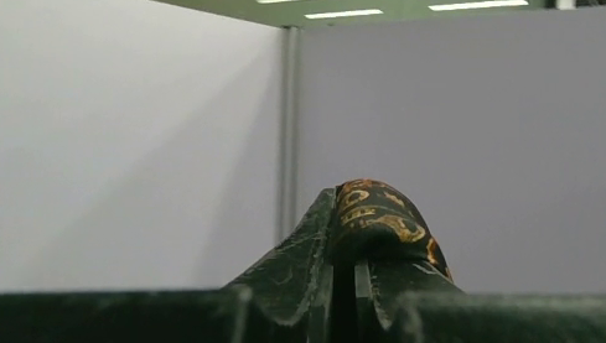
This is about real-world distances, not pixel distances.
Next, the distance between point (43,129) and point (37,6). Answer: Approximately 14 cm.
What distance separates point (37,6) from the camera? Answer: Approximately 64 cm.
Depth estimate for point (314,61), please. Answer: Approximately 97 cm.
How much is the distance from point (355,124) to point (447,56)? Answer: Approximately 20 cm.
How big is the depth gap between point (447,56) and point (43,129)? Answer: Approximately 15 cm.
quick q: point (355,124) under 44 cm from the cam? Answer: No.
